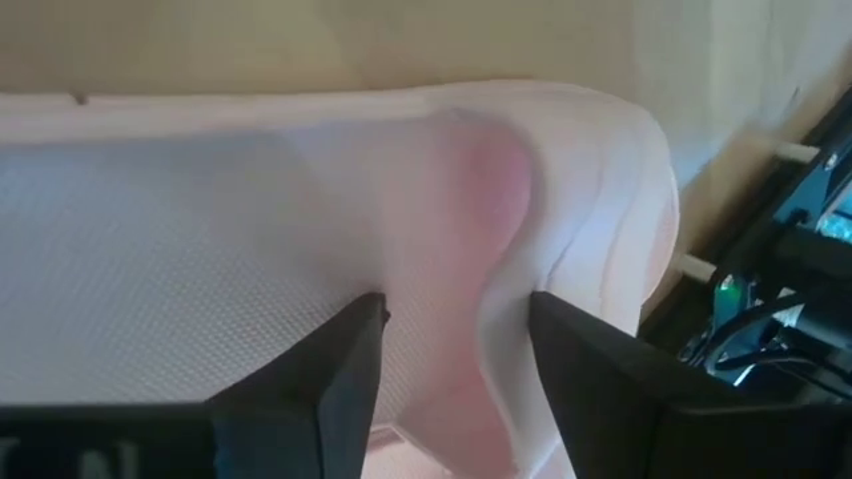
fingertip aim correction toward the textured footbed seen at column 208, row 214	Left by 5.8 cm, then up by 2.7 cm
